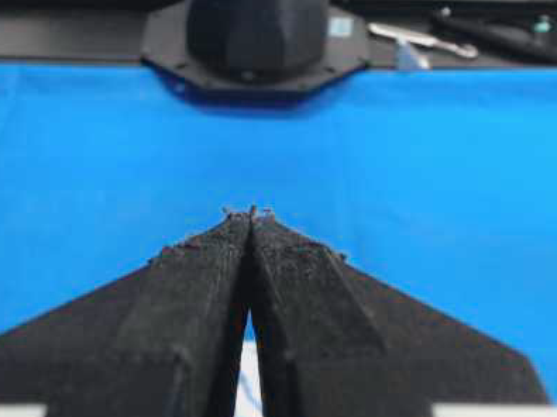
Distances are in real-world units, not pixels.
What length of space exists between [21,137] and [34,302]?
1.926ft

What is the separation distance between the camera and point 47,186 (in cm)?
64.8

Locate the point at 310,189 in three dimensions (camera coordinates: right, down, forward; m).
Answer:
(0.024, -0.014, 0.660)

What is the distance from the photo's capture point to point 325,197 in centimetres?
65.2

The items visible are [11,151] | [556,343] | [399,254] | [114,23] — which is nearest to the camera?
[556,343]

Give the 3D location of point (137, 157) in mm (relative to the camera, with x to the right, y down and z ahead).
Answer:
(-108, -39, 684)

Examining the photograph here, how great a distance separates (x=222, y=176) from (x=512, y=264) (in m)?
0.541

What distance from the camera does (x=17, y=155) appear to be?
0.679 metres

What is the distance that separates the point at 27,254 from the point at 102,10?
83.2cm

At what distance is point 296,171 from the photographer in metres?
0.679

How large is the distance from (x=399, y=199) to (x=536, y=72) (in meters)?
0.230

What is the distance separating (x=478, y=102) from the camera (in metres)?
0.775

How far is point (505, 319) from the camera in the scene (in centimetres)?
12.8

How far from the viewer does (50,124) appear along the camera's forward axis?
0.718 meters

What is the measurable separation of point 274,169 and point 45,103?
21.0 cm

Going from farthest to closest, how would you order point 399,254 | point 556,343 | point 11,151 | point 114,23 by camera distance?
point 114,23, point 11,151, point 399,254, point 556,343

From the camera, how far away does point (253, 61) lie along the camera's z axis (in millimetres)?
766

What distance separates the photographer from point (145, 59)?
0.792m

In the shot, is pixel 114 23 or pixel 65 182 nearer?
pixel 65 182

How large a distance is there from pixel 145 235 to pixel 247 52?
0.227 m

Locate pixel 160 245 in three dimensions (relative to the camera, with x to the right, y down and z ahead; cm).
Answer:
(-7.9, 2.5, 59.8)

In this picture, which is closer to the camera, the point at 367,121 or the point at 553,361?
the point at 553,361
